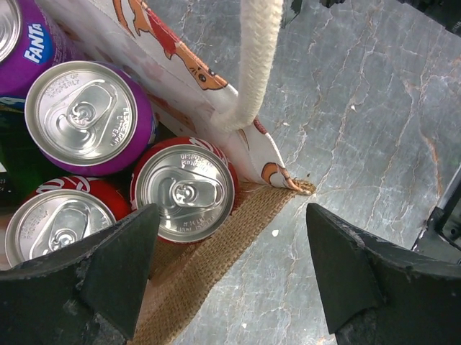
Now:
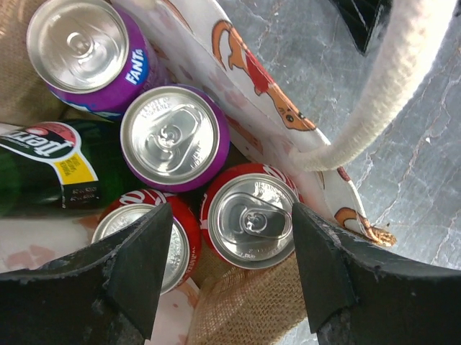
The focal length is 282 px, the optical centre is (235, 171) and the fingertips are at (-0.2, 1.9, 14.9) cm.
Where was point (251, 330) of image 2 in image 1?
[186, 296]
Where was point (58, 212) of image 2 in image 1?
out of view
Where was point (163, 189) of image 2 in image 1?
[85, 174]
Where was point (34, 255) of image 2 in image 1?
out of view
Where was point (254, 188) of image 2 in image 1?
[180, 160]
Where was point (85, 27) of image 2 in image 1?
out of view
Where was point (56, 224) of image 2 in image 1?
out of view
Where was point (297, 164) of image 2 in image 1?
[218, 126]
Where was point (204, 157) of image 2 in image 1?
[124, 133]
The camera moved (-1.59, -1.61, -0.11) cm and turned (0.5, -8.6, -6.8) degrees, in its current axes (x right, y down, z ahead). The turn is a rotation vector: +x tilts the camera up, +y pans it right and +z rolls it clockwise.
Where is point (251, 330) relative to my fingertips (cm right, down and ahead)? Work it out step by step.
In image 1: (186, 296)
Lens distortion: small
With the camera's turn undone = (186, 296) rotated by (-0.5, 8.6, 6.8) degrees = (214, 293)
Disparity in x = 214 - 251 = -37 px
Pixels from centre = 214 - 235 = -21 px
Depth = (focal length × move right - pixels from centre × move ahead) / disparity = (282 × (-1.59) - (-21) × (-0.11)) / (-37) = (-448.38 - 2.31) / (-37) = -450.69 / (-37) = 12.2 cm
Right of the camera = (x - centre x) × depth / focal length = (251 - 235) × 12.2 / 282 = 0.7 cm
Down from the camera = (y - centre y) × depth / focal length = (330 - 171) × 12.2 / 282 = 6.9 cm
Offset = (right, down, depth) - fingertips = (0.7, 6.9, 12.2) - (-0.2, 1.9, 14.9) = (0.9, 5.0, -2.7) cm
Between the fingers? no
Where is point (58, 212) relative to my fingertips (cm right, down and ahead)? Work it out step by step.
In image 1: out of view, so can't triangulate
Depth ≈ 15.0 cm
Right of the camera = (x - centre x) × depth / focal length = (58 - 235) × 15.0 / 282 = -9.4 cm
Down from the camera = (y - centre y) × depth / focal length = (212 - 171) × 15.0 / 282 = 2.2 cm
Offset = (right, down, depth) - fingertips = (-9.4, 2.2, 15.0) - (-0.2, 1.9, 14.9) = (-9.2, 0.3, 0.1) cm
Between the fingers? no
